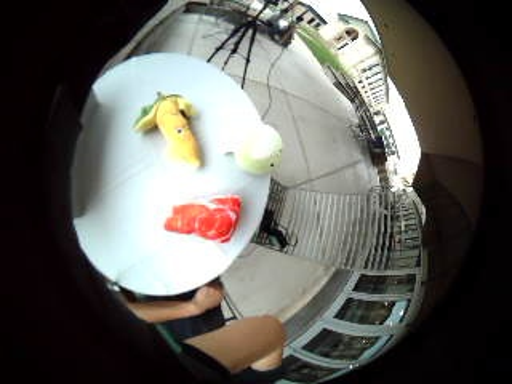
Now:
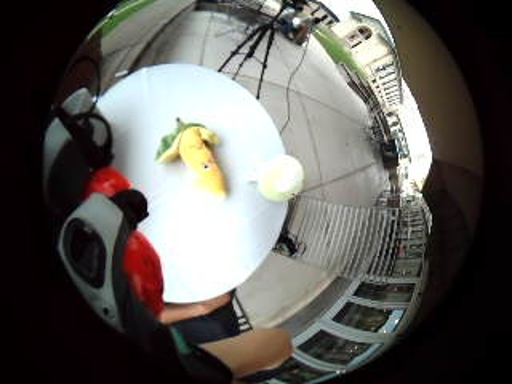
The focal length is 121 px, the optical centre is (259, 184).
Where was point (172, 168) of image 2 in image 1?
[148, 139]
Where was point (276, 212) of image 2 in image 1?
[255, 186]
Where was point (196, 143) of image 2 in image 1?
[172, 110]
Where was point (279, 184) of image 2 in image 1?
[254, 149]
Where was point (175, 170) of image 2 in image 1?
[152, 141]
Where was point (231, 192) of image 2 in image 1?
[206, 163]
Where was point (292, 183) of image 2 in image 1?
[268, 147]
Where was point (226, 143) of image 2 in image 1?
[204, 116]
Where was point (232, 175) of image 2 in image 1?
[208, 146]
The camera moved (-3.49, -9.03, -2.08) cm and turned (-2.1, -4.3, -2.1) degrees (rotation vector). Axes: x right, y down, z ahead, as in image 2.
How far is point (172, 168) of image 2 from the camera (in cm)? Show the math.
Match in image 1: (148, 139)
Lens distortion: too large to triangulate
Depth ≈ 25.2 cm
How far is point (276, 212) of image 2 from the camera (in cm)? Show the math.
Match in image 1: (255, 186)
Lens distortion: small
Corrected for the turn = (255, 186) rotated by (2.1, 4.3, 2.1) degrees = (264, 182)
Parallax in y = 182 - 212 = -30 px
Pixels from centre = 182 - 184 = -2 px
Depth = (focal length · move down - pixels from centre · move ahead) / parallax = (121 · (-9.03) - (-2) · (-2.08)) / (-30) = (-1092.63 - 4.16) / (-30) = -1096.79 / (-30) = 36.6 cm
